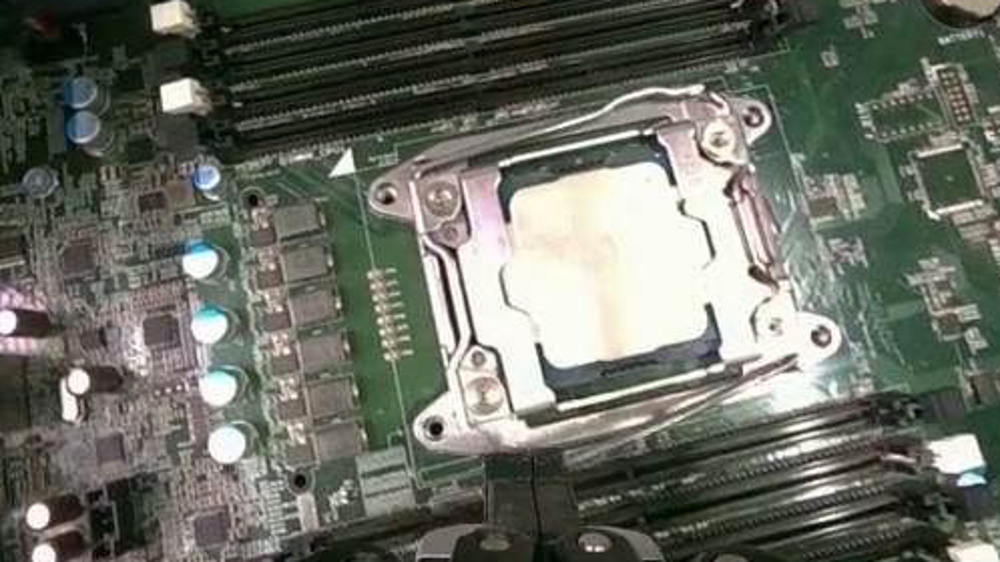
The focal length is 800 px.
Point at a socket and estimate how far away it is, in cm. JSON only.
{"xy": [643, 105], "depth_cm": 19.9}
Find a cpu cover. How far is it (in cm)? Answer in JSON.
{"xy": [456, 300], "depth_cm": 18.5}
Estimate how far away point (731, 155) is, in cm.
19.4
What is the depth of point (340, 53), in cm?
19.9
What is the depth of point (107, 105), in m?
0.197
